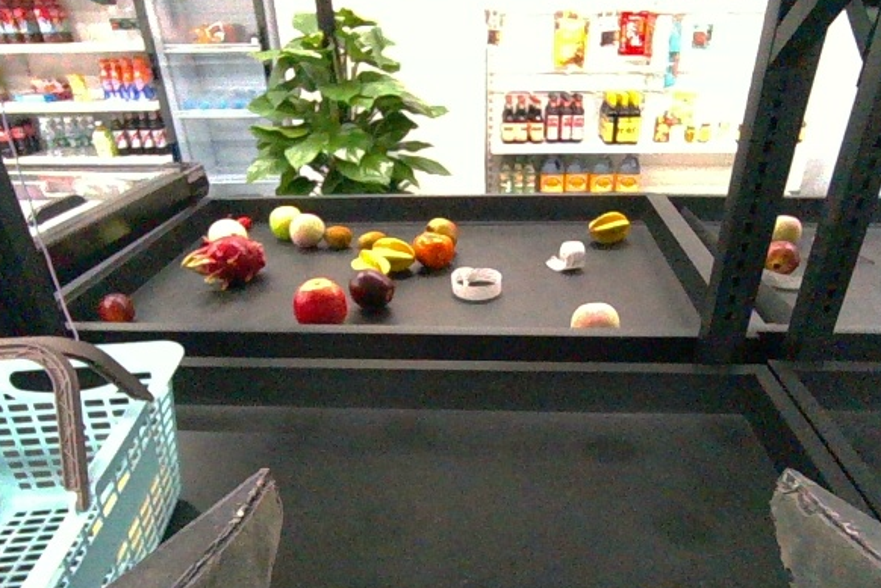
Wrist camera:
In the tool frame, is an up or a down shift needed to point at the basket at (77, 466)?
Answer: down
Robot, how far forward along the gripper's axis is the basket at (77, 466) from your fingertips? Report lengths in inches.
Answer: 10.1 inches
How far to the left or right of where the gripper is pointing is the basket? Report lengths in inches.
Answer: left: 11.4 inches
